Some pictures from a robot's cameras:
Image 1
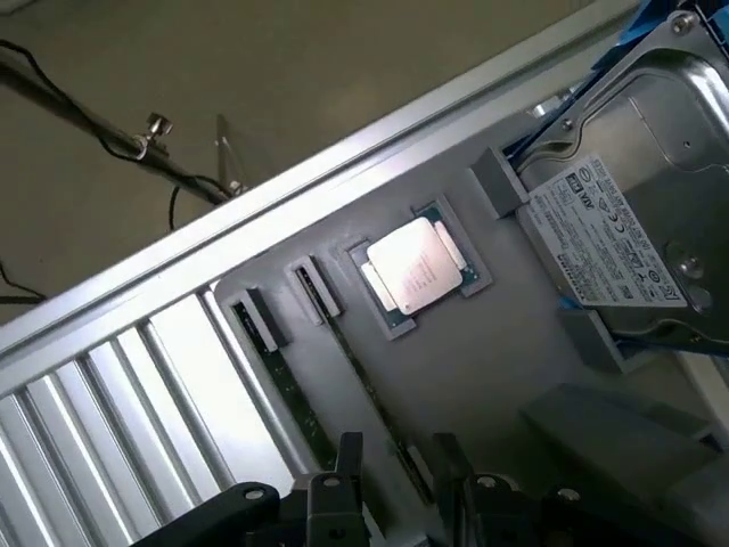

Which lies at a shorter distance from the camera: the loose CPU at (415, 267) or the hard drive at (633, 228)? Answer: hard drive
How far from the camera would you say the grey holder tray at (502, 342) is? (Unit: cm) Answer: 24.6
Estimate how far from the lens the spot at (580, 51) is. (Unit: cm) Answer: 25.9
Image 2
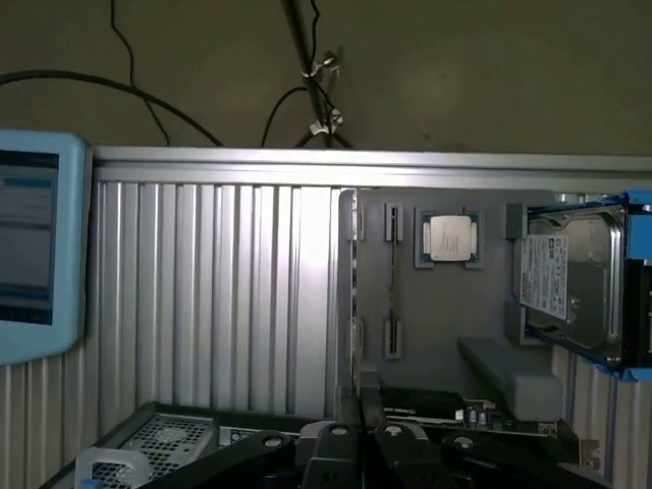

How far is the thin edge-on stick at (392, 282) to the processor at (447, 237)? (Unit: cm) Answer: 6.7
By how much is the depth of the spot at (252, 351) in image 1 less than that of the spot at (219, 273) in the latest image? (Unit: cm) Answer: 18.9
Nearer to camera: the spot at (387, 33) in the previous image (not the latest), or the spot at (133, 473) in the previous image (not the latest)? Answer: spot at (133, 473) in the previous image (not the latest)
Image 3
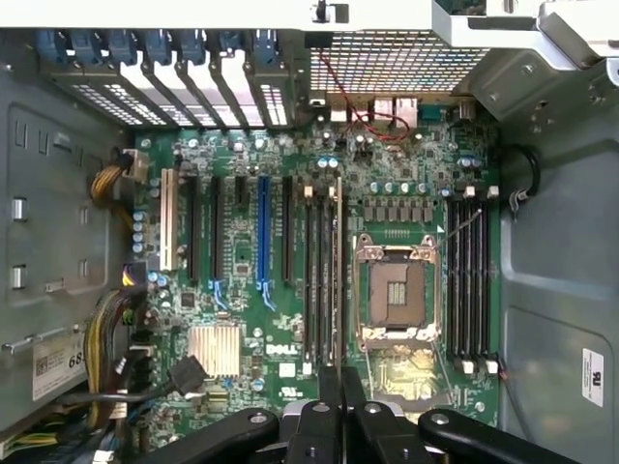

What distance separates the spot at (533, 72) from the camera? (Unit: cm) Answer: 21.8
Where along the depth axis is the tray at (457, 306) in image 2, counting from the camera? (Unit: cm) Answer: 38.9
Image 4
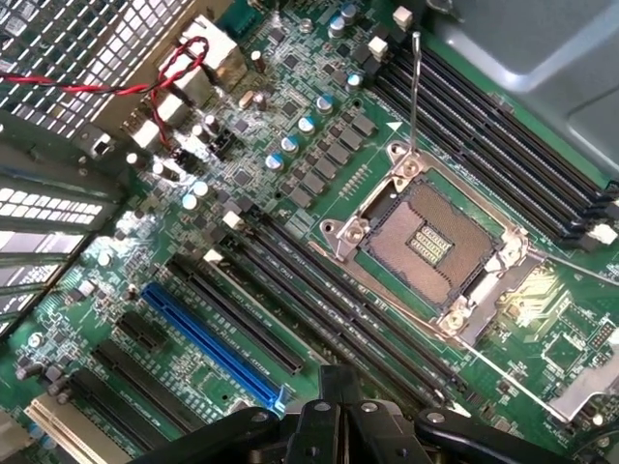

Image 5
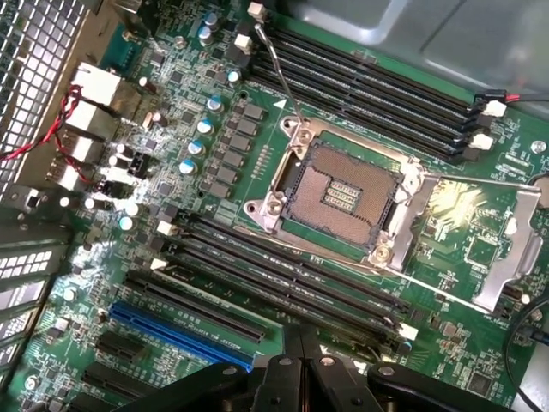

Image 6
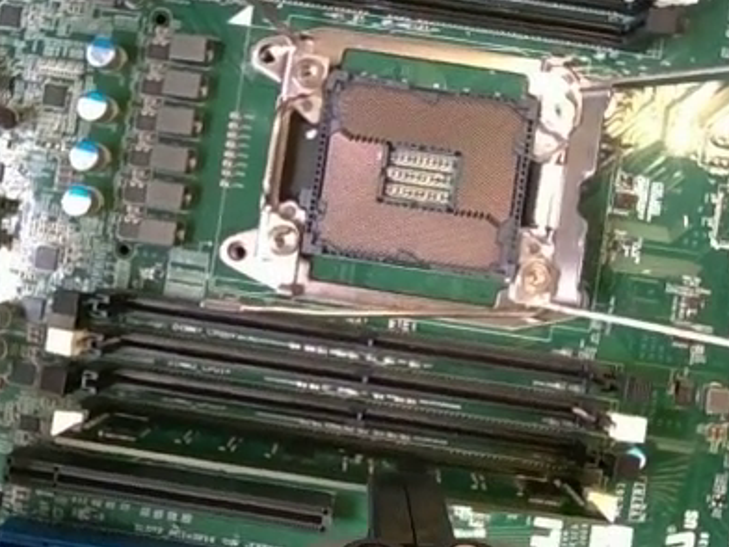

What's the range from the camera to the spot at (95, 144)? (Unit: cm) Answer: 19.9
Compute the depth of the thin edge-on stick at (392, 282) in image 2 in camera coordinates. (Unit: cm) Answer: 38.9
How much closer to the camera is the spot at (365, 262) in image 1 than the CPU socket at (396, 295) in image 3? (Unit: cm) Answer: 9.3
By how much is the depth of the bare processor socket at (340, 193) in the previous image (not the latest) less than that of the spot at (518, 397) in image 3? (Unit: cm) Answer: 9.8
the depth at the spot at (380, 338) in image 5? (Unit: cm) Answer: 19.7
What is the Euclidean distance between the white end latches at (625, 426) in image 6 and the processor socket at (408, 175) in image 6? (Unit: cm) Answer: 8.7
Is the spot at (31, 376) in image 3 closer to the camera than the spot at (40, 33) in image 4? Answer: no
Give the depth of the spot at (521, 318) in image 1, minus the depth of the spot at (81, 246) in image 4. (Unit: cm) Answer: 4.0
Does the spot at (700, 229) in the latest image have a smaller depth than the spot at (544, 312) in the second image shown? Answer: yes
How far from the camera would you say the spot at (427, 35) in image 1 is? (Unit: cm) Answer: 112.6
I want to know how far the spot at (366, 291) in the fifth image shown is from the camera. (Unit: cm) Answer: 19.9
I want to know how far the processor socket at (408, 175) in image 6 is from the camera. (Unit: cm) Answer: 20.4
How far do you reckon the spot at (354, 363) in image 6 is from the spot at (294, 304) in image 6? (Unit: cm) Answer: 2.3
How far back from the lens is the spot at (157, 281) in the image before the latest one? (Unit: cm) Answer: 20.5
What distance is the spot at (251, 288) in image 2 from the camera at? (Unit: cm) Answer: 40.7
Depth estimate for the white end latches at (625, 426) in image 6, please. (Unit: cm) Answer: 19.1
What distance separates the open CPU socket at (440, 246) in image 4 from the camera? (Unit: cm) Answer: 20.5
